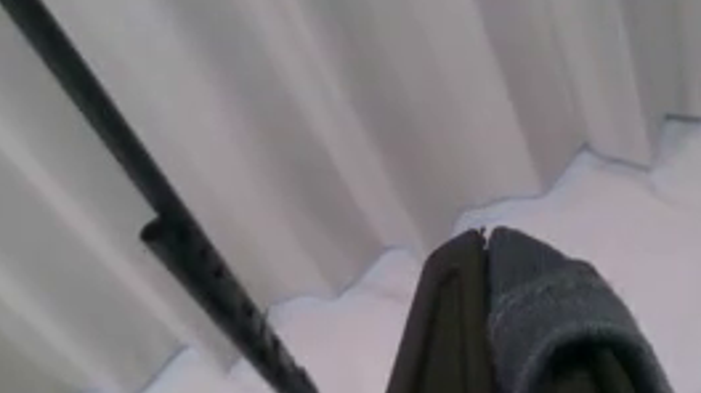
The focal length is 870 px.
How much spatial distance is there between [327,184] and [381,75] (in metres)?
0.218

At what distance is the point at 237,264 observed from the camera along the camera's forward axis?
1.544 m

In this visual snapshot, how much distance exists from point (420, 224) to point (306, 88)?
0.317 m

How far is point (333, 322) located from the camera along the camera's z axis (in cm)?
154.1

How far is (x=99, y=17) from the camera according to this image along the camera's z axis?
1212 mm

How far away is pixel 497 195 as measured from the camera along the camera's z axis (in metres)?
1.577

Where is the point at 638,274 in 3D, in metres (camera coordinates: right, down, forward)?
(0.467, 0.128, 1.361)

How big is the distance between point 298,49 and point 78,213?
420 millimetres

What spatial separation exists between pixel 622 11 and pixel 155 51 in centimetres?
69.6

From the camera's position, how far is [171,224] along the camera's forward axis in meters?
0.645

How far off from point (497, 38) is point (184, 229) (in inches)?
32.17

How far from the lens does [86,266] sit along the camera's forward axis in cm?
145.3

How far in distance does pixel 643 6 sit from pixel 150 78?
0.762 meters

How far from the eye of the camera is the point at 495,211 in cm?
155.2

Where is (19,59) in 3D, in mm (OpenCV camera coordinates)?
(-434, -177, 1202)

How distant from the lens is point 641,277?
1357 mm

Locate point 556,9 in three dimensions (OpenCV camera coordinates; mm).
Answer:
(324, -289, 1365)

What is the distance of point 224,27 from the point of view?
4.109 ft
